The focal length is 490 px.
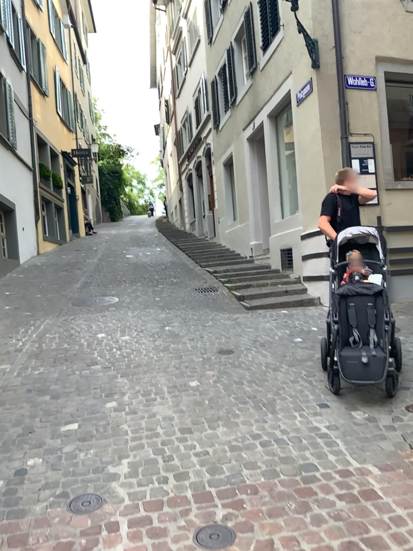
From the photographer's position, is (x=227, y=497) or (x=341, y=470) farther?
(x=341, y=470)

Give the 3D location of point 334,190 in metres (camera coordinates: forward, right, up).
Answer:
(4.78, 1.26, 0.83)

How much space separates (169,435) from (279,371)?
4.64 ft

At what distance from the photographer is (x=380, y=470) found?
104 inches

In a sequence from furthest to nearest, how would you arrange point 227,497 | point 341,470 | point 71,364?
point 71,364, point 341,470, point 227,497

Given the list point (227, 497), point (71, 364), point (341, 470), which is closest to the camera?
point (227, 497)

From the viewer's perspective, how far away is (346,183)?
4.84 m

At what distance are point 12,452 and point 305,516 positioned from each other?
70.8 inches

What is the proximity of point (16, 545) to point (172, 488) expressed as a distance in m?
0.76

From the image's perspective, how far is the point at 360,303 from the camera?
380 centimetres

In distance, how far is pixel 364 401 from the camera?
3.55 metres

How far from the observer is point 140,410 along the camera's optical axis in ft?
11.5

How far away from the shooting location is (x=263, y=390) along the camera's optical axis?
3808 millimetres

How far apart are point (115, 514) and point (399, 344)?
10.6ft

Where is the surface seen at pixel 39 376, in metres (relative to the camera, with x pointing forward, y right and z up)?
(4.39, -1.50, -0.90)

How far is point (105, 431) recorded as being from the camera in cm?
320

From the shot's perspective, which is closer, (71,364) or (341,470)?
(341,470)

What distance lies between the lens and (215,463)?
2.76 meters

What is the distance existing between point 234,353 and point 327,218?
1.61 metres

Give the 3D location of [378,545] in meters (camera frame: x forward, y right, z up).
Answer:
(2.05, 0.72, -1.14)

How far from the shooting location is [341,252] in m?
4.26

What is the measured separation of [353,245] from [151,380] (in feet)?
6.84
